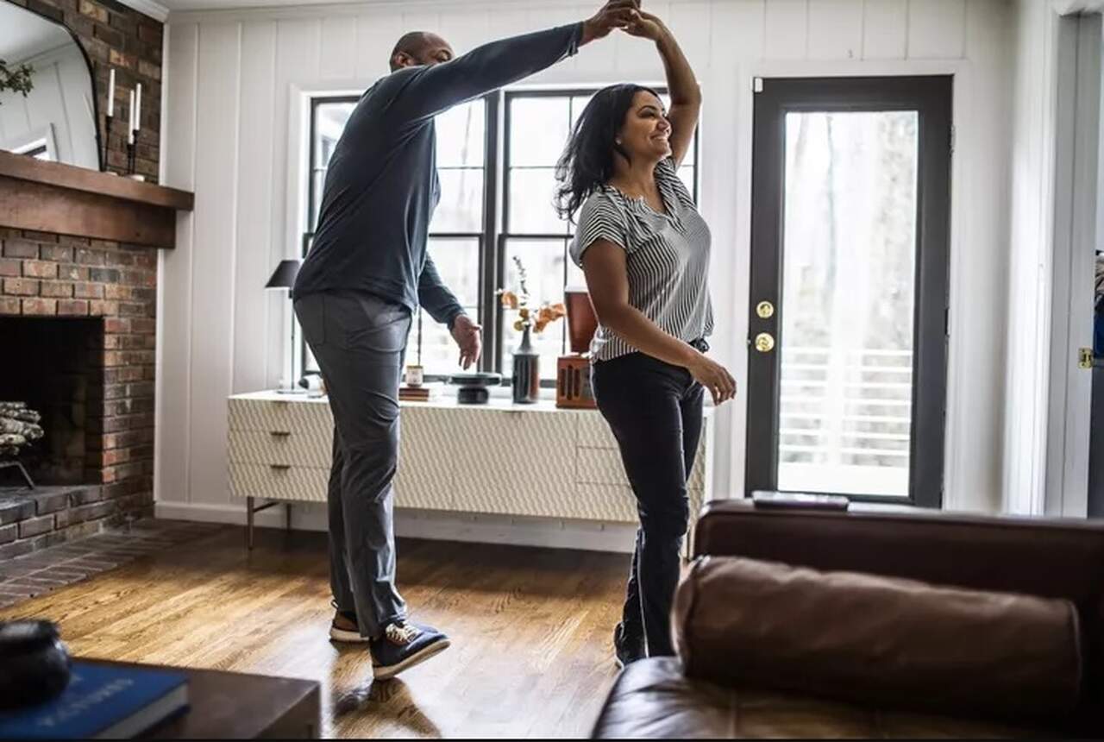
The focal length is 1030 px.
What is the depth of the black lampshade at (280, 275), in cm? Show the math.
Endpoints: (265, 288), (299, 261)
Actual size ≈ 18.3 cm
Size in the image = √((299 − 265)² + (288 − 261)²) = 43 px
Depth = focal length × actual size ÷ size in the image = 1030 × 18.3 ÷ 43 = 438.3 cm
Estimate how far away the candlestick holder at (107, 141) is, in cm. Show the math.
Endpoints: (107, 112), (107, 171)
Actual size ≈ 25.1 cm
Size in the image = 171 − 112 = 59 px
Depth = focal length × actual size ÷ size in the image = 1030 × 25.1 ÷ 59 = 438.2 cm
